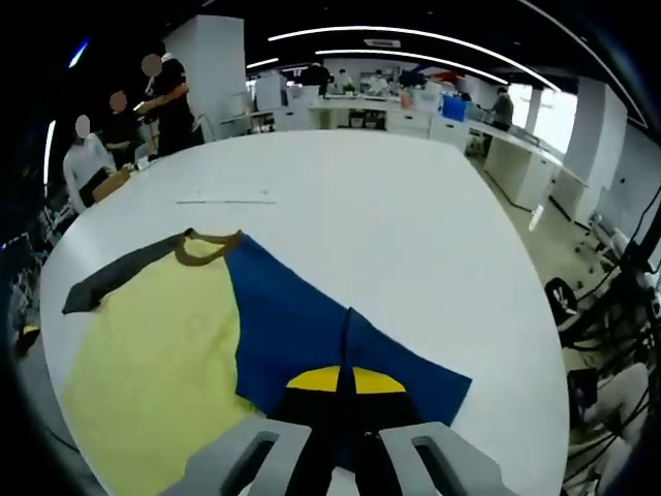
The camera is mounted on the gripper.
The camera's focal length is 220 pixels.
**Question:** Checking: how far is pixel (479, 277) from my camera right now, in meters?
**Answer:** 0.246

**Question:** I'd like the distance from the camera to the blue sleeve at pixel (310, 326). Report lengths in meters.
**Answer:** 0.200

**Question:** From the camera, how far is pixel (442, 298), in meters?
**Answer:** 0.227

**Question:** What's the camera's distance to pixel (399, 125), in meters?
**Answer:** 1.720

**Question:** So which is further, pixel (303, 305) or pixel (194, 207)?
**Answer:** pixel (194, 207)

